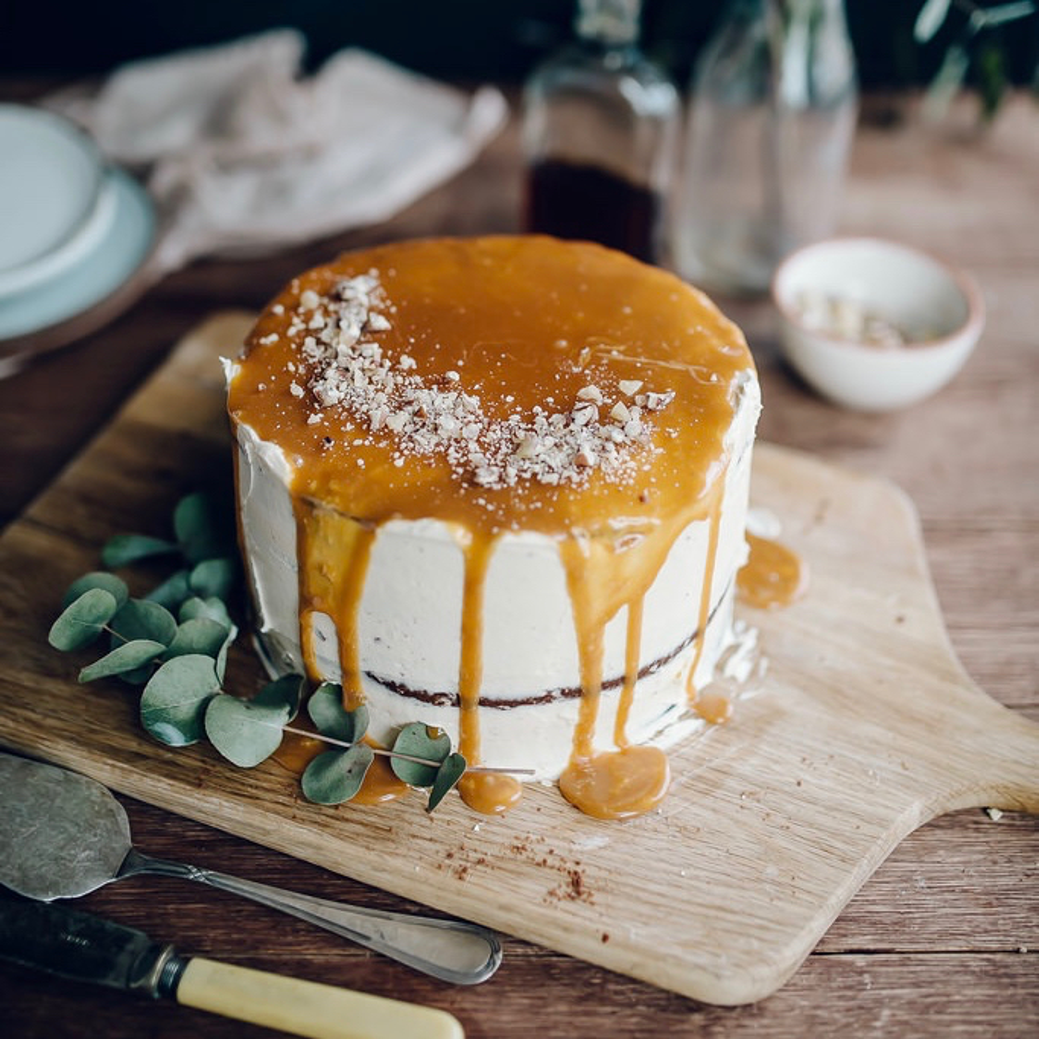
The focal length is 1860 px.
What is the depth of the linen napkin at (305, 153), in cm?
92.8
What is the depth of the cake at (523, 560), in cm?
61.4
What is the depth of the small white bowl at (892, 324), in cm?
80.6
